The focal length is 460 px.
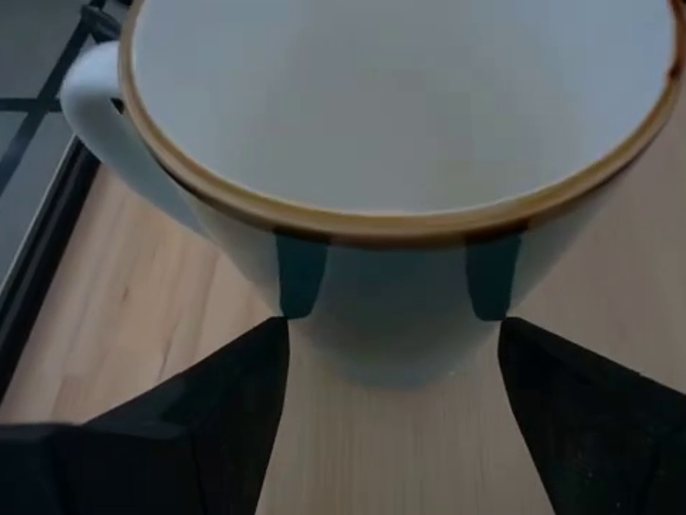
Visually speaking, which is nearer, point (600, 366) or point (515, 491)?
point (600, 366)

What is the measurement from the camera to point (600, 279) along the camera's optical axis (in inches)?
6.92

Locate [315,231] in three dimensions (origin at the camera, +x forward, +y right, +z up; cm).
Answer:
(6.2, -0.4, 0.4)

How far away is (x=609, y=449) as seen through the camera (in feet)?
0.219

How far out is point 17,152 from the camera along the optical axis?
5.455 feet

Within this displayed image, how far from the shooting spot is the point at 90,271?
36.9 centimetres

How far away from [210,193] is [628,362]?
0.521 feet

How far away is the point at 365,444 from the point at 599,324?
0.317 feet

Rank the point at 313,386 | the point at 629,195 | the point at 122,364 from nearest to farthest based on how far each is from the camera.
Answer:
the point at 313,386, the point at 629,195, the point at 122,364

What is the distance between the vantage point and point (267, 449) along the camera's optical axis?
9.1 centimetres

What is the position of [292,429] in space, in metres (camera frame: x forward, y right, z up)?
(0.158, -0.017, -0.059)

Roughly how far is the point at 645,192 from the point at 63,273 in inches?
15.49

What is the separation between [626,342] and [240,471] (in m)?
0.149

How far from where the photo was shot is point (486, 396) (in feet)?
0.517

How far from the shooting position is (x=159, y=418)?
2.45 inches

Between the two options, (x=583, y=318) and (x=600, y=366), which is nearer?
(x=600, y=366)

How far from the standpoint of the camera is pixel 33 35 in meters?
2.014
